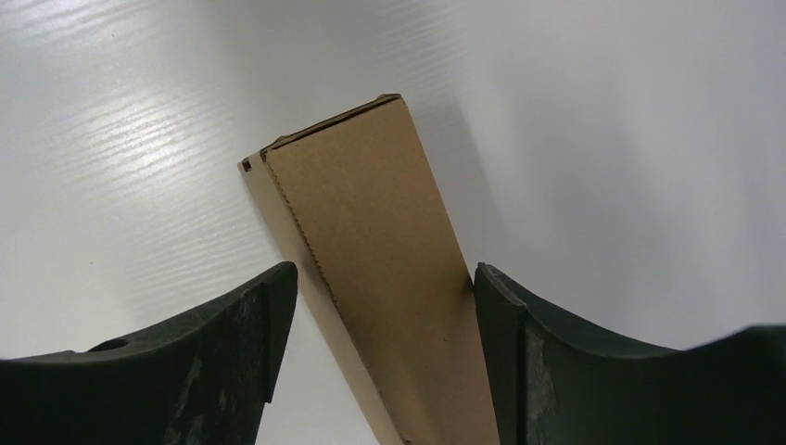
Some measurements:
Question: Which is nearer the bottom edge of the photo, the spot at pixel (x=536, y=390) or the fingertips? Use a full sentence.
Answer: The spot at pixel (x=536, y=390) is closer to the bottom edge than the fingertips.

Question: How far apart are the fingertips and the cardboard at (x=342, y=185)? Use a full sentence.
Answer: The gap from the gripper tips to the cardboard is around 0.040 m.

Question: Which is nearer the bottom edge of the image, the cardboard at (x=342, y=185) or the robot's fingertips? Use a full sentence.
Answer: The robot's fingertips are closer to the bottom edge than the cardboard at (x=342, y=185).

